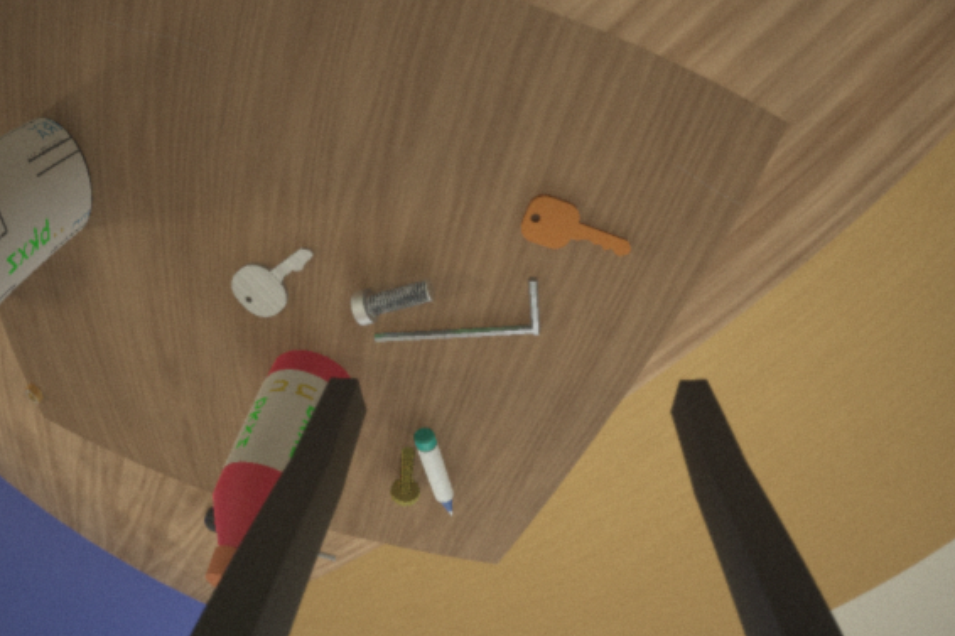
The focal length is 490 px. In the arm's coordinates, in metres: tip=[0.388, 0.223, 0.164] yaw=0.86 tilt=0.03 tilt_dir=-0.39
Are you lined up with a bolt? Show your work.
Bolt: pixel (388, 301)
Spot straight below the gripper: (517, 250)
Gap right in the image ≈ -0.054 m
Gap up in the image ≈ -0.017 m
Image right, in the arm's axes = (cos(yaw), sin(yaw)) = (cos(0.86), sin(0.86)) = (0.652, 0.758)
Image up, in the arm's axes = (-sin(yaw), cos(yaw)) = (-0.758, 0.652)
Move = gap right · image right + gap up · image up = -0.054 · (0.652, 0.758) + (-0.017) · (-0.758, 0.652) = (-0.022, -0.052) m
New position = tip + move = (0.388, 0.223) + (-0.022, -0.052) = (0.366, 0.171) m
Distance to move = √((-0.022)² + (-0.052)²) = 0.056 m
Lined up (within 0.02 m)? 0.056 ≥ 0.02, so no
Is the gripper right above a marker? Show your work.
Marker: pixel (434, 466)
Spot straight below the gripper: (517, 250)
Gap right in the image ≈ -0.048 m
Gap up in the image ≈ -0.135 m
Image right, in the arm's axes = (cos(yaw), sin(yaw)) = (cos(0.86), sin(0.86)) = (0.652, 0.758)
Image up, in the arm's axes = (-sin(yaw), cos(yaw)) = (-0.758, 0.652)
Move = gap right · image right + gap up · image up = -0.048 · (0.652, 0.758) + (-0.135) · (-0.758, 0.652) = (0.071, -0.124) m
New position = tip + move = (0.388, 0.223) + (0.071, -0.124) = (0.459, 0.099) m
Distance to move = √(0.071² + (-0.124)²) = 0.143 m
Lined up (within 0.02 m)? 0.143 ≥ 0.02, so no
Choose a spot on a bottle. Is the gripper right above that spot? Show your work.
Bottle: pixel (265, 446)
Spot straight below the gripper: (517, 250)
Gap right in the image ≈ -0.106 m
Gap up in the image ≈ -0.056 m
Image right, in the arm's axes = (cos(yaw), sin(yaw)) = (cos(0.86), sin(0.86)) = (0.652, 0.758)
Image up, in the arm's axes = (-sin(yaw), cos(yaw)) = (-0.758, 0.652)
Move = gap right · image right + gap up · image up = -0.106 · (0.652, 0.758) + (-0.056) · (-0.758, 0.652) = (-0.027, -0.117) m
New position = tip + move = (0.388, 0.223) + (-0.027, -0.117) = (0.361, 0.106) m
Distance to move = √((-0.027)² + (-0.117)²) = 0.120 m
Lined up (within 0.02 m)? 0.120 ≥ 0.02, so no
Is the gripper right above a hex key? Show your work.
Hex key: pixel (476, 331)
Spot straight below the gripper: (517, 250)
Gap right in the image ≈ -0.019 m
Gap up in the image ≈ -0.040 m
Image right, in the arm's axes = (cos(yaw), sin(yaw)) = (cos(0.86), sin(0.86)) = (0.652, 0.758)
Image up, in the arm's axes = (-sin(yaw), cos(yaw)) = (-0.758, 0.652)
Move = gap right · image right + gap up · image up = -0.019 · (0.652, 0.758) + (-0.040) · (-0.758, 0.652) = (0.018, -0.040) m
New position = tip + move = (0.388, 0.223) + (0.018, -0.040) = (0.406, 0.183) m
Distance to move = √(0.018² + (-0.040)²) = 0.044 m
Lined up (within 0.02 m)? 0.044 ≥ 0.02, so no
